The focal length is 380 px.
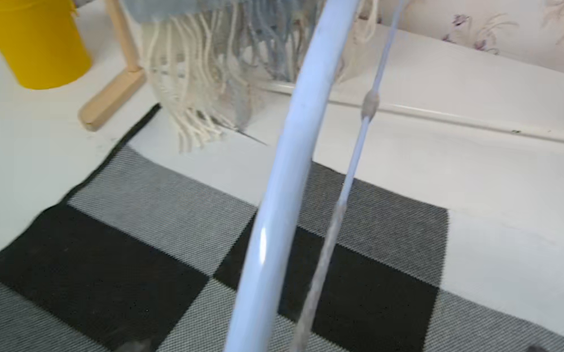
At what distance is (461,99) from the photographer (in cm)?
47.0

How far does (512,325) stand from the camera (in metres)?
0.282

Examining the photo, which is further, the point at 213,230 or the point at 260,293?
the point at 213,230

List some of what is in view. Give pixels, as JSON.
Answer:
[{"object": "pale blue hanger", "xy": [305, 96]}]

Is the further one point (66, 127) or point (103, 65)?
point (103, 65)

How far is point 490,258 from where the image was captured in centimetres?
32.1

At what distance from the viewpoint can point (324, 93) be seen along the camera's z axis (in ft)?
0.344

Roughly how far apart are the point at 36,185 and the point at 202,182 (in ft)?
0.550

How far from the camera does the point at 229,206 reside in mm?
369

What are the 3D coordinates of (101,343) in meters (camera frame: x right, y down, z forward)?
(-0.126, 0.111, 0.296)

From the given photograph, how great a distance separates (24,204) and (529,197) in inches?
19.65

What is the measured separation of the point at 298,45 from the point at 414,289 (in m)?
0.272

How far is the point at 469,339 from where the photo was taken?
0.277 metres

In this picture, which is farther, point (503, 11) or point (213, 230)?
point (503, 11)

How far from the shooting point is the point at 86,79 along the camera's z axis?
53.0 centimetres

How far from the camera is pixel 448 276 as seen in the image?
1.029ft

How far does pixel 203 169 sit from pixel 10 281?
173mm

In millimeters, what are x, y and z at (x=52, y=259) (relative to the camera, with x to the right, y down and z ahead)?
(-186, 63, 342)
